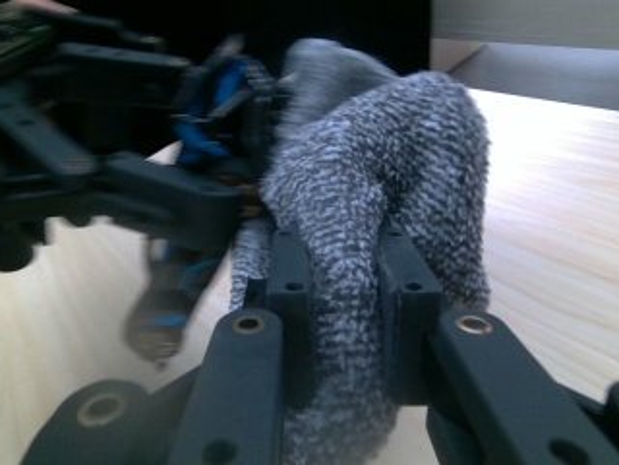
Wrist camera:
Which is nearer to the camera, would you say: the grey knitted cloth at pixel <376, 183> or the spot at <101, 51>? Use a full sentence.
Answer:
Between the spot at <101, 51> and the grey knitted cloth at pixel <376, 183>, the nearer to the camera turns out to be the grey knitted cloth at pixel <376, 183>.
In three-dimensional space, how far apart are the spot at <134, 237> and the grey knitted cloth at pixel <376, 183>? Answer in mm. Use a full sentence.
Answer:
In the real scene, the spot at <134, 237> and the grey knitted cloth at pixel <376, 183> are separated by 372 mm, point to point.
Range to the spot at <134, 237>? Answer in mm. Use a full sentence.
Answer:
Measured from the camera, the spot at <134, 237> is 418 mm away.
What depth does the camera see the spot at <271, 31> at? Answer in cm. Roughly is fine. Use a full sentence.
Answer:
In this image, the depth of the spot at <271, 31> is roughly 98 cm.
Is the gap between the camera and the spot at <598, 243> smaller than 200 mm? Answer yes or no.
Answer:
No.
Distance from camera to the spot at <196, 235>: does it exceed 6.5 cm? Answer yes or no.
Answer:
Yes.
